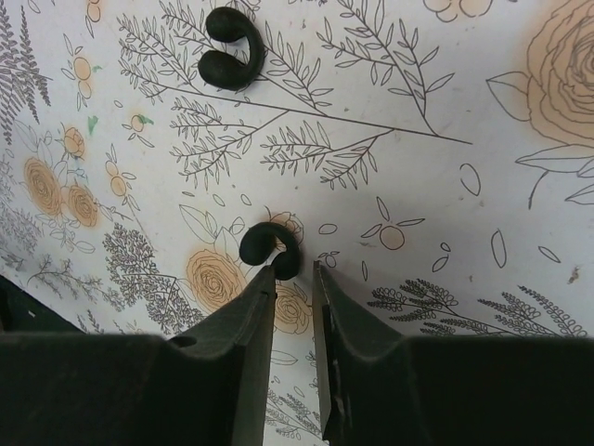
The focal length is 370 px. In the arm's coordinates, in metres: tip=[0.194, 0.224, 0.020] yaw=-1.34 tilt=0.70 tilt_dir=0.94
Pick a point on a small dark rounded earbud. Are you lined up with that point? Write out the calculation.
Small dark rounded earbud: at (258, 242)
Spot straight below the gripper: (302, 267)
Error right in the picture ~ -0.020 m
Error up in the picture ~ 0.009 m
Picture right, in the arm's axes = (cos(yaw), sin(yaw)) = (cos(-1.34), sin(-1.34)) = (0.229, -0.973)
Picture up, in the arm's axes = (-sin(yaw), cos(yaw)) = (0.973, 0.229)
Move = error right * picture right + error up * picture up = -0.020 * (0.229, -0.973) + 0.009 * (0.973, 0.229) = (0.004, 0.022) m
Target = tip + move = (0.194, 0.224) + (0.004, 0.022) = (0.198, 0.246) m
Length of the move = sqrt(0.004**2 + 0.022**2) = 0.022 m
Lined up (within 0.02 m)? 0.022 >= 0.02, so no
